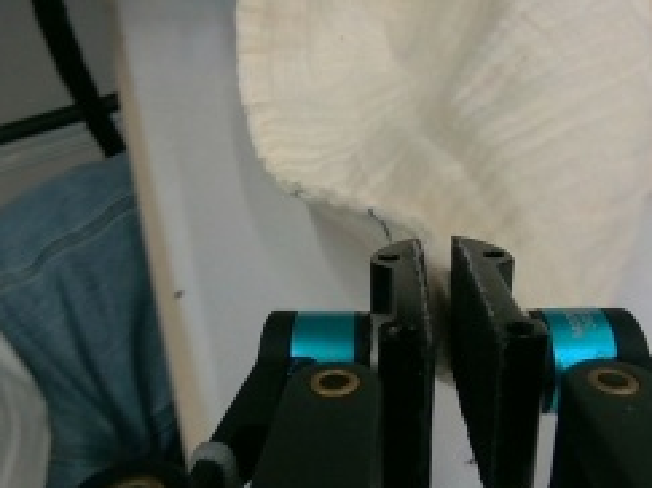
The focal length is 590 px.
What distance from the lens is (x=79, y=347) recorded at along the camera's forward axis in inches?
12.28

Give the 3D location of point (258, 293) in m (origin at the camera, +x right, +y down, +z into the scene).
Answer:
(-0.022, 0.017, 0.203)

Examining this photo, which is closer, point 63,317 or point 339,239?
point 339,239

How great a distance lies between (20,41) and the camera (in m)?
1.48

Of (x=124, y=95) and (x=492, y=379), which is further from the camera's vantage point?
(x=124, y=95)

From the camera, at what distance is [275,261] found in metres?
0.21

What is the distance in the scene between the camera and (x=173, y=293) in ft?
0.69

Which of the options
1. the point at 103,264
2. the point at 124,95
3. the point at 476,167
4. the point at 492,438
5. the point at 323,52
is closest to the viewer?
the point at 492,438

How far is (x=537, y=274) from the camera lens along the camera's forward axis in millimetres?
145

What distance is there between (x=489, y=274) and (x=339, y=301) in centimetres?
10.6

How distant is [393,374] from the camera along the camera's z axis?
77 mm

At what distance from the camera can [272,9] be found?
0.692 ft

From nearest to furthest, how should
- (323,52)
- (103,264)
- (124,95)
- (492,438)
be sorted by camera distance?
(492,438), (323,52), (124,95), (103,264)

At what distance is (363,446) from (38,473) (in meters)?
0.26

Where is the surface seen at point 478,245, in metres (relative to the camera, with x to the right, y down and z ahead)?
(0.027, 0.000, 0.102)

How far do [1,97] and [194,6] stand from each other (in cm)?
118.2

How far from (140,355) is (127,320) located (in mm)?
20

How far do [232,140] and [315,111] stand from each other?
74 millimetres

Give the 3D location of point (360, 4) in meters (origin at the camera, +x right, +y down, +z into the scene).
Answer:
(0.013, -0.087, 0.214)

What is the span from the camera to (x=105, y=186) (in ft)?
1.20

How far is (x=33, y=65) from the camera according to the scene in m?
1.40

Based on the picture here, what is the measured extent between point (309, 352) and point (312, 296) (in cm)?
11.6

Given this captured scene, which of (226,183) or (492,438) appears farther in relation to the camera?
(226,183)
